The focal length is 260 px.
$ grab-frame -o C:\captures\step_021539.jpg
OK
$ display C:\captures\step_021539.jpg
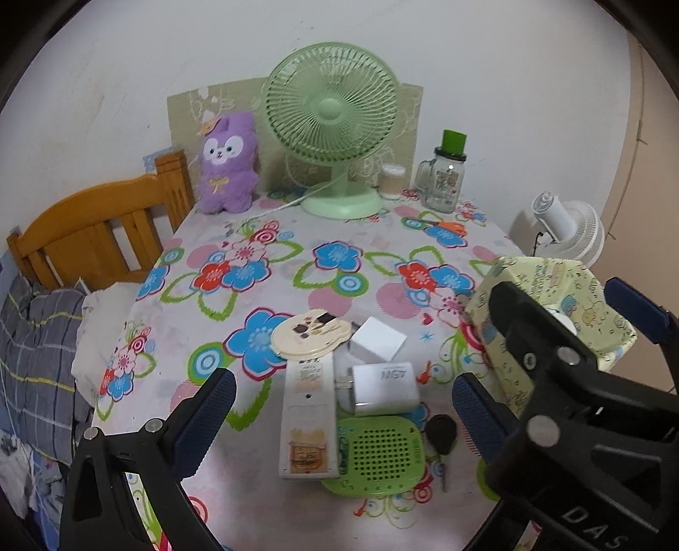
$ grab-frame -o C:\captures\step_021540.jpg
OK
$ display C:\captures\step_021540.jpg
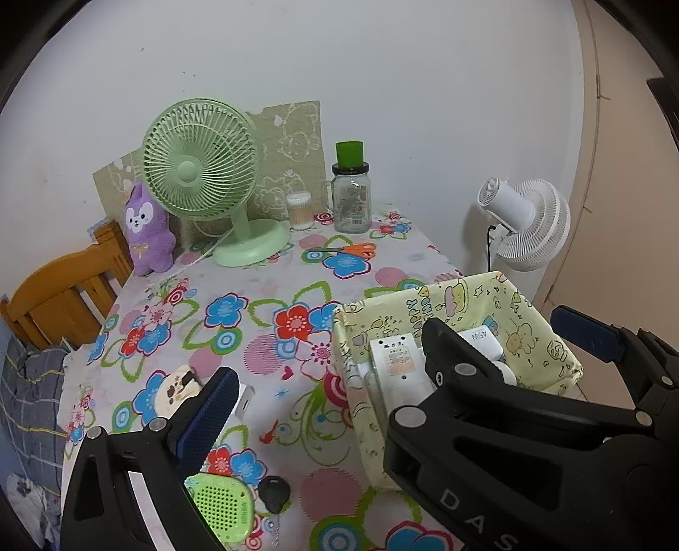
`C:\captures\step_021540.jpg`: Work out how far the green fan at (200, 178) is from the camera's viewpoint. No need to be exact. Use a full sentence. From the lens, the green fan at (200, 178) is about 314 mm away.
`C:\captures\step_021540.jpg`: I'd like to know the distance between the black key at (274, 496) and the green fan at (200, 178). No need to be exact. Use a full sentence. The black key at (274, 496) and the green fan at (200, 178) are 408 mm apart.
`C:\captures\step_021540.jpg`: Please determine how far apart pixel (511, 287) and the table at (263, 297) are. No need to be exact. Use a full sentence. The distance of pixel (511, 287) from the table at (263, 297) is about 343 mm.
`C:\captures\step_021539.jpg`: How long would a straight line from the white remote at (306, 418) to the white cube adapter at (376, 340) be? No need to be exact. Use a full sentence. The straight-line distance between the white remote at (306, 418) and the white cube adapter at (376, 340) is 102 mm.
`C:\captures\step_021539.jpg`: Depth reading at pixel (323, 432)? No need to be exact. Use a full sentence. The distance from the camera to pixel (323, 432) comes out to 177 mm.
